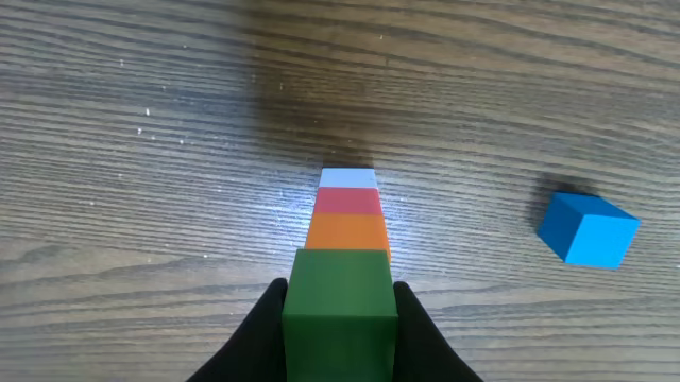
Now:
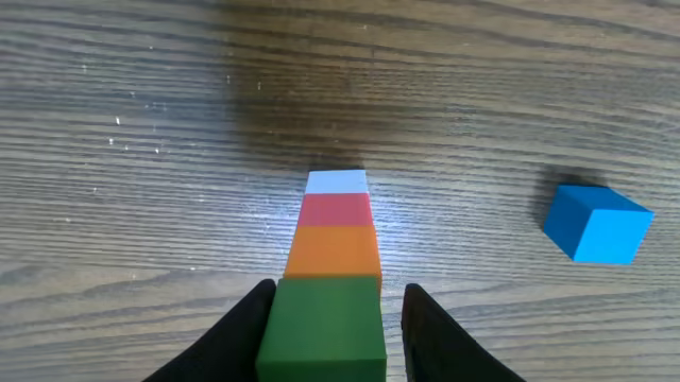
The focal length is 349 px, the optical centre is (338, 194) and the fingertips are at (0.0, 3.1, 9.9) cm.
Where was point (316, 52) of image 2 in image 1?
[335, 58]
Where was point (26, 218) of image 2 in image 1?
[53, 199]
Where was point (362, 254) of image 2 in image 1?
[374, 238]
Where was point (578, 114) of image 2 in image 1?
[573, 126]
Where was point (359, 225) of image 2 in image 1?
[370, 214]
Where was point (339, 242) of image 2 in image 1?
[353, 228]
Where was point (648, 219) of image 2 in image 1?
[635, 226]
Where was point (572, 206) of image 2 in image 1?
[565, 212]
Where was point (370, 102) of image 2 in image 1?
[382, 106]
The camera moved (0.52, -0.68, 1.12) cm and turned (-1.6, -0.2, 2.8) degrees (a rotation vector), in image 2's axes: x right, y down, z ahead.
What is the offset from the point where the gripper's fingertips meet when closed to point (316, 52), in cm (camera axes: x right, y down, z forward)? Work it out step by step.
In image 1: (335, 58)
Lens distortion: small
Without the rotation = (335, 58) rotated by (1.6, 0.2, -2.8) degrees = (329, 47)
Disparity in x = 329 - 316 = 13 px
Pixels from centre = 329 - 338 = -9 px
Depth = (focal length * move right - pixels from centre * move ahead) / disparity = (349 * 0.52 - (-9) * 1.12) / 13 = (181.48 - (-10.08)) / 13 = 191.56 / 13 = 14.7 cm
Right of the camera = (x - centre x) * depth / focal length = (316 - 338) * 14.7 / 349 = -0.9 cm
Down from the camera = (y - centre y) * depth / focal length = (52 - 194) * 14.7 / 349 = -6.0 cm
Offset = (right, down, depth) - fingertips = (-0.9, -6.0, 14.7) - (0.0, 3.1, 9.9) = (-0.9, -9.1, 4.8) cm
Is that point where the fingertips would close? no
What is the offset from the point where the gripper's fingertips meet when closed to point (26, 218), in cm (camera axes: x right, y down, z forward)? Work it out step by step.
In image 1: (53, 199)
Lens distortion: small
Without the rotation = (53, 199) rotated by (1.6, 0.2, -2.8) degrees = (56, 203)
Disparity in x = 56 - 26 = 30 px
Pixels from centre = 56 - 338 = -282 px
Depth = (focal length * move right - pixels from centre * move ahead) / disparity = (349 * 0.52 - (-282) * 1.12) / 30 = (181.48 - (-315.84)) / 30 = 497.32 / 30 = 16.6 cm
Right of the camera ≈ -15.0 cm
Down from the camera ≈ 1.1 cm
Offset = (right, down, depth) - fingertips = (-15.0, 1.1, 16.6) - (0.0, 3.1, 9.9) = (-15.0, -2.0, 6.7) cm
Is that point where the fingertips would close? no
